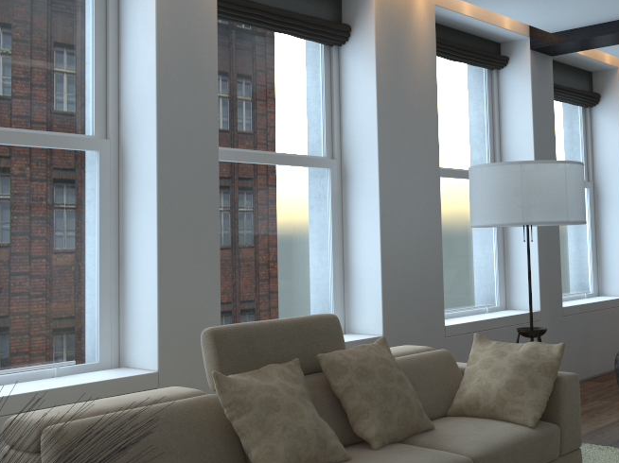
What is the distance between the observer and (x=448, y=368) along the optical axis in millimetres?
4460

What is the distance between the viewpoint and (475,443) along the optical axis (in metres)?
3.71

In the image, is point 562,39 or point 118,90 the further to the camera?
point 562,39

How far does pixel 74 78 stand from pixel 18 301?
1147 mm

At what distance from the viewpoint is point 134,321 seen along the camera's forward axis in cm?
433

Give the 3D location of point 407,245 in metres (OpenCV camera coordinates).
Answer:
(0.66, 0.09, 5.66)

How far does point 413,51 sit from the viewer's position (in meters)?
5.77

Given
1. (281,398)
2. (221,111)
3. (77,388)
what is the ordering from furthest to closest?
1. (221,111)
2. (77,388)
3. (281,398)

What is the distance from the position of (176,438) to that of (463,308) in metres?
3.86

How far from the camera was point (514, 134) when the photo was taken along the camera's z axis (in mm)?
7104

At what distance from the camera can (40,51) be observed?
4174 millimetres

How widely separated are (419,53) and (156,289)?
2711mm

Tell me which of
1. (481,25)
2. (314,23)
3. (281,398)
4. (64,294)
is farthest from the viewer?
(481,25)

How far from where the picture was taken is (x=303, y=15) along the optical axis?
535 centimetres

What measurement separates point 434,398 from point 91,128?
7.31 ft

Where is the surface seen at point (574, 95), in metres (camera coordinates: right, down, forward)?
(2.59, -1.33, 8.02)

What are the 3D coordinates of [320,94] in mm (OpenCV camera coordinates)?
(73, -922, 5623)

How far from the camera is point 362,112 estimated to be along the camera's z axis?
556cm

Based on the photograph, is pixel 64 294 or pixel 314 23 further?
pixel 314 23

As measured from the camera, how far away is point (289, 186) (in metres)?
5.34

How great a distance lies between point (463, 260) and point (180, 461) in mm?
4036

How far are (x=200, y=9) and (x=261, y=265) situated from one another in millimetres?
1586

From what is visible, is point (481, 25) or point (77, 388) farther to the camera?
point (481, 25)
